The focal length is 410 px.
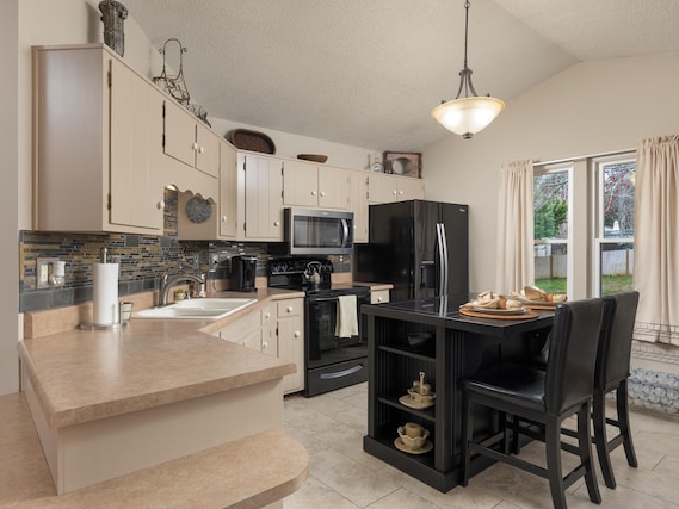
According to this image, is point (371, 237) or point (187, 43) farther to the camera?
point (371, 237)

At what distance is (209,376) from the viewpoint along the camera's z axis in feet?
3.65

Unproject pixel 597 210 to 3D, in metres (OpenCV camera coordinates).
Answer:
(2.28, -0.39, 3.71)

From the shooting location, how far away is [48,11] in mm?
1643

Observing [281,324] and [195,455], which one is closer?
[195,455]

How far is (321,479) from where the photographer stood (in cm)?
224

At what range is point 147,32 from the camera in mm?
2538

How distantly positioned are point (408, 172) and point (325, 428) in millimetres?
3102

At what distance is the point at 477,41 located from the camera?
10.3 ft

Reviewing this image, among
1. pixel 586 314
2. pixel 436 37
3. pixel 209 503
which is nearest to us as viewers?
pixel 209 503

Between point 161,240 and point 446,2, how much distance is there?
8.12ft

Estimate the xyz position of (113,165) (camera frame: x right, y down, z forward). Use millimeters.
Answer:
(-940, -372, 1697)

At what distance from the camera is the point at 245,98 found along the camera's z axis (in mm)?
3419

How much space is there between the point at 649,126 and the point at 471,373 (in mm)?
2633

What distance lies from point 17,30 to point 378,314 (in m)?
2.06

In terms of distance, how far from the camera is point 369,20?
280 centimetres

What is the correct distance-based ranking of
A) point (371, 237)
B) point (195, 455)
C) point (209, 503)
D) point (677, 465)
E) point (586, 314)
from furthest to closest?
point (371, 237), point (677, 465), point (586, 314), point (195, 455), point (209, 503)

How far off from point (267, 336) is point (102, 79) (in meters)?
2.12

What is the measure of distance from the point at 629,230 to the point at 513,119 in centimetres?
145

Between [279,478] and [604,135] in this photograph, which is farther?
[604,135]

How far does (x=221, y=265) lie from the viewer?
3.63 metres

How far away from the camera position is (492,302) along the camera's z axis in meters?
2.14

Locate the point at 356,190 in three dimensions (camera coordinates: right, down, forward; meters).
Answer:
(0.17, -0.67, 4.31)
